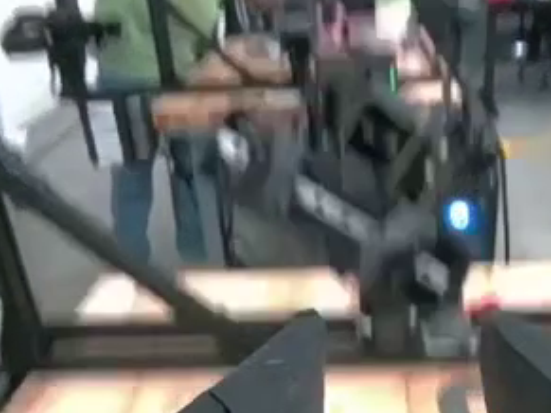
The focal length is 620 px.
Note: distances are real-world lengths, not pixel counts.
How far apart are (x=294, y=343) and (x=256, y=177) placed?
0.29 m

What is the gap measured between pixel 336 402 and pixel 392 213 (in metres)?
0.23

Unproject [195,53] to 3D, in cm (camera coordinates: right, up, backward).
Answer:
(-21.9, 43.3, -182.9)

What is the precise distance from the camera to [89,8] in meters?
1.83

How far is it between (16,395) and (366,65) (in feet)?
1.49

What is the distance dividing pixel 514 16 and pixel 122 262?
409.4 centimetres

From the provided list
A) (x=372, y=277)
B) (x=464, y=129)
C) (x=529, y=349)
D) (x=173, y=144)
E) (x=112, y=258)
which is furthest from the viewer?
(x=173, y=144)

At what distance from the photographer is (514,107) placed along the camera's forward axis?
4.26 metres

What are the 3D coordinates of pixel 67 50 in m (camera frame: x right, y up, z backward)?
(-0.526, 0.399, -1.687)

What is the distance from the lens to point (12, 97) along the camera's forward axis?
12.220ft

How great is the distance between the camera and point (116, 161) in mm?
1794

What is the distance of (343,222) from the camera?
0.39 metres

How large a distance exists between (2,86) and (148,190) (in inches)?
76.64

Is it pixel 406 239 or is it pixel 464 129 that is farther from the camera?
pixel 464 129

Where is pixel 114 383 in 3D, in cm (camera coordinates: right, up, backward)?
(-15.4, -17.2, -61.2)

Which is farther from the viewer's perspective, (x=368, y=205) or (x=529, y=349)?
(x=368, y=205)

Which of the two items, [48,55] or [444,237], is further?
[48,55]

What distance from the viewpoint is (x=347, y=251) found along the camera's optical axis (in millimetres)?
394

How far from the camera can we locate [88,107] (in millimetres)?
1746

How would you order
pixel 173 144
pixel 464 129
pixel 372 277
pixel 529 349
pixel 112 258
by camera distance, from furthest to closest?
pixel 173 144 → pixel 464 129 → pixel 112 258 → pixel 372 277 → pixel 529 349

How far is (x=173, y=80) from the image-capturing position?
1.76 metres

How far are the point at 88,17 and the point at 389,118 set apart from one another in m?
1.56

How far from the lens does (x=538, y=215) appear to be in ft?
8.90
